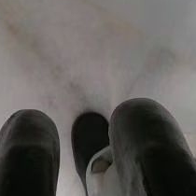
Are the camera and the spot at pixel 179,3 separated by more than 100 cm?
nope

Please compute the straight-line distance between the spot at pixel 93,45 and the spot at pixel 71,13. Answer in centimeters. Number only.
6.5

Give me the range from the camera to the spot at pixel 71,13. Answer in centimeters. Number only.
64.9

